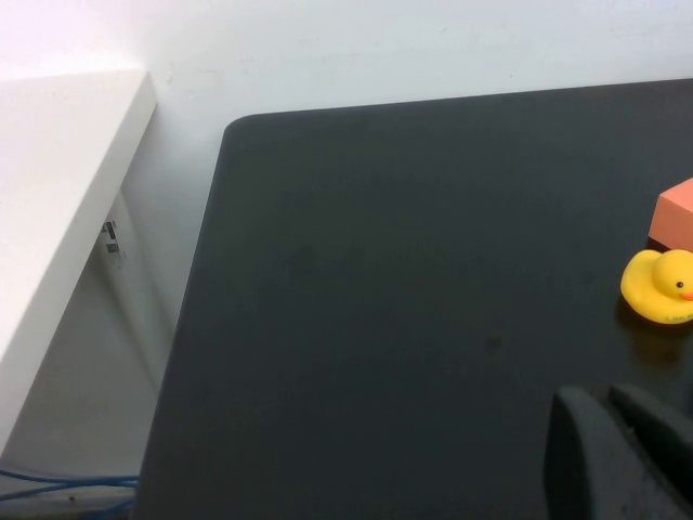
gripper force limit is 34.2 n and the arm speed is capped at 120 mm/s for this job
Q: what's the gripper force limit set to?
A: the gripper force limit is 34.2 n.
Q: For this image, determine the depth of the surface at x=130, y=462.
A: 102.6 cm or so.
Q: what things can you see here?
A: a toy duck, a block, a dark tabletop, a white surface, blue cables and gripper fingers
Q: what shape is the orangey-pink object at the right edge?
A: boxy, like a block
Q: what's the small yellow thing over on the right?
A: it's a toy rubber duck.
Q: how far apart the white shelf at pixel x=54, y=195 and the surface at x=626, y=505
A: About 51.1 cm, straight-line.
